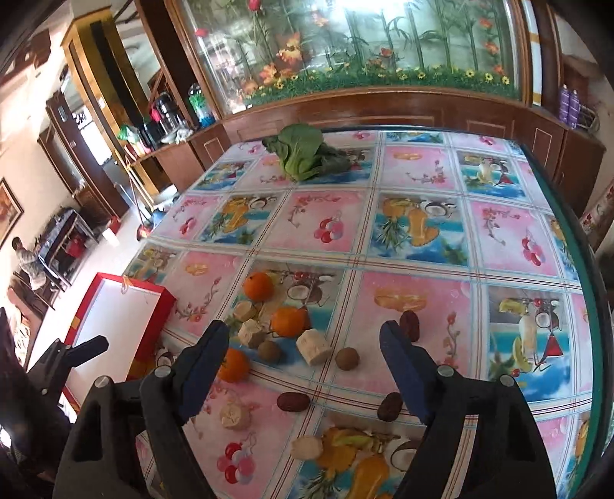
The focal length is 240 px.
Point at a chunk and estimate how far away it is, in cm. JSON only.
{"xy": [313, 346], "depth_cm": 19.5}
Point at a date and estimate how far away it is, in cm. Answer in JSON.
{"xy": [293, 401], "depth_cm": 17.5}
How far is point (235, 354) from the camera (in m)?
0.206
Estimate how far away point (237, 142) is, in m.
1.342
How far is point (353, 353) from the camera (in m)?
0.186
